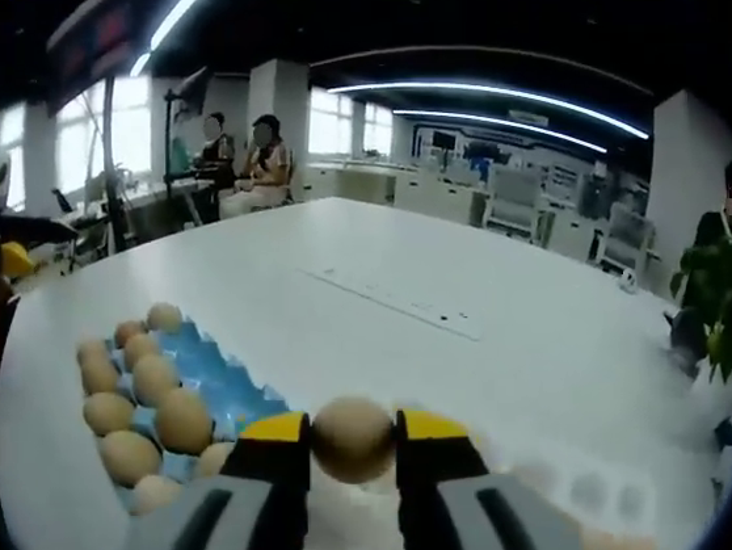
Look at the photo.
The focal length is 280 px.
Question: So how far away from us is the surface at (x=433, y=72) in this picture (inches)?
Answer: 148.3 in

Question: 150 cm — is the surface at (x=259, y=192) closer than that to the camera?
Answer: no

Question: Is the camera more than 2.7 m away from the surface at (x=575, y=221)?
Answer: no

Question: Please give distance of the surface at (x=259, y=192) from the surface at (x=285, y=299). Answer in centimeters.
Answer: 189.9 cm

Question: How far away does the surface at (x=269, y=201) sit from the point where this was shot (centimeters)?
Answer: 202.3 cm

